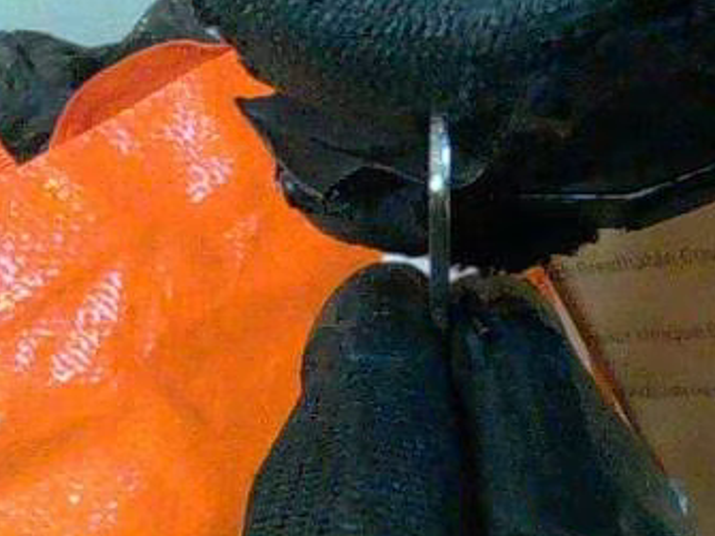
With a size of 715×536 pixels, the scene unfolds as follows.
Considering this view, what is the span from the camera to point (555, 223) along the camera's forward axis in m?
0.10

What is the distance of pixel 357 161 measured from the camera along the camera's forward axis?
0.09 meters

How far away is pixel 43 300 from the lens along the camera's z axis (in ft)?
0.64

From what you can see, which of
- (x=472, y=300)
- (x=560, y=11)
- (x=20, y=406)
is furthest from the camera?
(x=20, y=406)

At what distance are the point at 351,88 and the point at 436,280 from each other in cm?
2.1

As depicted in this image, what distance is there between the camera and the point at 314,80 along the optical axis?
0.242 feet

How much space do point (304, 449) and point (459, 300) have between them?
28 mm

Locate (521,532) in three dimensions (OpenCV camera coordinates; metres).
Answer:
(0.011, 0.018, 0.059)

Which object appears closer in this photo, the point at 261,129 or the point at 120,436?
the point at 261,129

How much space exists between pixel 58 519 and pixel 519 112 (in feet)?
0.51

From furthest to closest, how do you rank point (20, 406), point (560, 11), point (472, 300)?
1. point (20, 406)
2. point (472, 300)
3. point (560, 11)

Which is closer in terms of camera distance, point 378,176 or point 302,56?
point 302,56

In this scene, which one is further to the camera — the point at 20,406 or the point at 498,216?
the point at 20,406

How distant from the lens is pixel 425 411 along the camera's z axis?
0.07m

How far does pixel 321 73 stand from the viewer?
73mm

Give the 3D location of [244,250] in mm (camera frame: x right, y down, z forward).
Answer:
(-28, -4, 214)

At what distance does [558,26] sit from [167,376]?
15.4cm

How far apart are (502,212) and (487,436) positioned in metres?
0.03

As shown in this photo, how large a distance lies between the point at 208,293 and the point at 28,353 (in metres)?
0.04

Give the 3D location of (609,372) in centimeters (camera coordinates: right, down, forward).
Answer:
(10.9, 4.5, 37.4)

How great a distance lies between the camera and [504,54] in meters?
0.07

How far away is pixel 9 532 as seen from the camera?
0.610 ft

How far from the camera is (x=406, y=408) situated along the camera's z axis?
6.7cm
